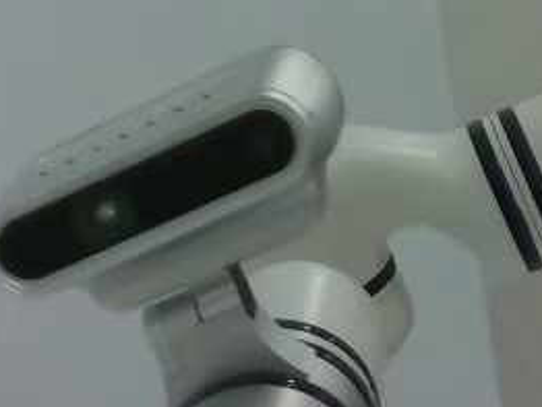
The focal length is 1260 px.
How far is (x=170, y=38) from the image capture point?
2.796 ft

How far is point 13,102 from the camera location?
2.834ft

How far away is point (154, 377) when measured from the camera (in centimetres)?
82.9

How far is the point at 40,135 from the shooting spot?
0.86m

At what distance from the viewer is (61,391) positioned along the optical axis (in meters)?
0.84

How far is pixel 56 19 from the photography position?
86.5cm

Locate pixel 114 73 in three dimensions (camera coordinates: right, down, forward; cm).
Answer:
(-10.7, -8.9, 85.5)

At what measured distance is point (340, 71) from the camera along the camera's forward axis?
32.90 inches

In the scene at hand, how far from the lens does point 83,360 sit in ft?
2.75

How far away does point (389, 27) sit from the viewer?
833mm

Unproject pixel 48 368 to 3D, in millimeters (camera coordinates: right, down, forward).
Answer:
(-146, 108, 841)
